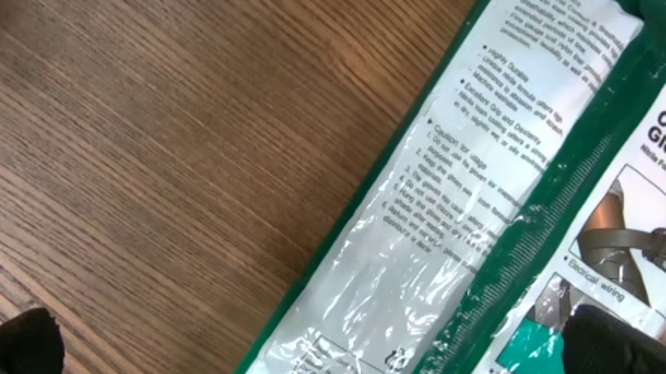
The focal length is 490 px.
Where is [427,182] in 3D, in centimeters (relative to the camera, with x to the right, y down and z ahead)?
(3.2, -0.2, 16.7)

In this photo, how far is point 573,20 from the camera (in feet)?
0.577

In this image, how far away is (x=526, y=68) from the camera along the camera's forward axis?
0.568ft

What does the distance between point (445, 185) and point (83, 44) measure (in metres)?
0.133

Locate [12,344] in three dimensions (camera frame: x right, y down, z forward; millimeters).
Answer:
(-51, 25, 76)

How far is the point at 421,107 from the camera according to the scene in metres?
0.166

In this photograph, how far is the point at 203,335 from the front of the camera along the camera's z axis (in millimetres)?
171

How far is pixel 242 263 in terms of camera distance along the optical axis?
17.2cm

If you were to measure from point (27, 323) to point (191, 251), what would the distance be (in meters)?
0.087

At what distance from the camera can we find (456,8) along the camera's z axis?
0.182 meters

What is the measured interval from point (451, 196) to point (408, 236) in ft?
0.069

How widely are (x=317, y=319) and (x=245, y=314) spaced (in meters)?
0.029

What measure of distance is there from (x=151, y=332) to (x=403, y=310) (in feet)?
0.286

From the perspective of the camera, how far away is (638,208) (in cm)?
18.1

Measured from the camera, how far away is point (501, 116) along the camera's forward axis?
0.173 metres

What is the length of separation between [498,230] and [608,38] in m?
0.081

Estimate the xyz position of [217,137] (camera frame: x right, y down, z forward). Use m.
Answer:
(-0.041, -0.017, 0.169)

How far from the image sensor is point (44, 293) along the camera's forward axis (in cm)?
16.2
